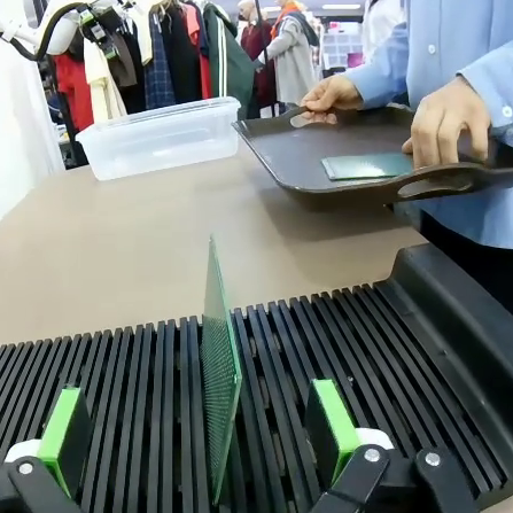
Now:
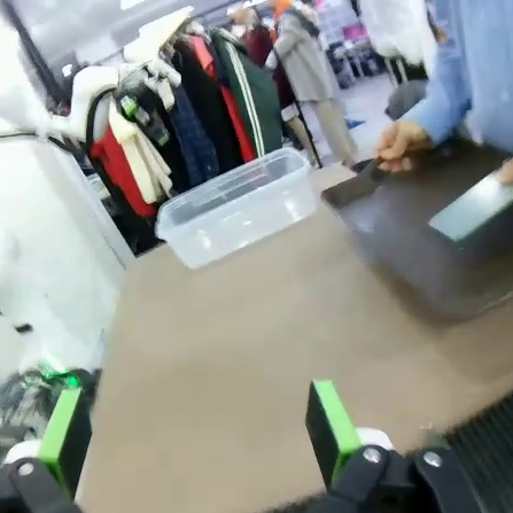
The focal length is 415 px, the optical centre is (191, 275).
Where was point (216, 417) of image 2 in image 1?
[53, 277]
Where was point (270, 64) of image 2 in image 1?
[262, 59]
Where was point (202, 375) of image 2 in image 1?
[60, 249]
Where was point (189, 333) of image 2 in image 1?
[69, 220]
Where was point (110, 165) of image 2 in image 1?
[74, 102]
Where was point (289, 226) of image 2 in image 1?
[206, 161]
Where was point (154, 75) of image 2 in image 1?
[123, 2]
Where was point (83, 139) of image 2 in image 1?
[39, 44]
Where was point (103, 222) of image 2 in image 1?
[53, 158]
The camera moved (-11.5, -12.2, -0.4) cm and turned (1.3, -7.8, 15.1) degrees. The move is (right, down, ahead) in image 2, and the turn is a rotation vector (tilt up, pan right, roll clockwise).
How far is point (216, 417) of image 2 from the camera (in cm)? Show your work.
Same point in image 1: (53, 277)
Lens distortion: too large to triangulate
Depth ≈ 46.8 cm
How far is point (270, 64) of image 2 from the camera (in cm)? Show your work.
Same point in image 1: (262, 59)
Lens distortion: too large to triangulate
Depth ≈ 286.3 cm
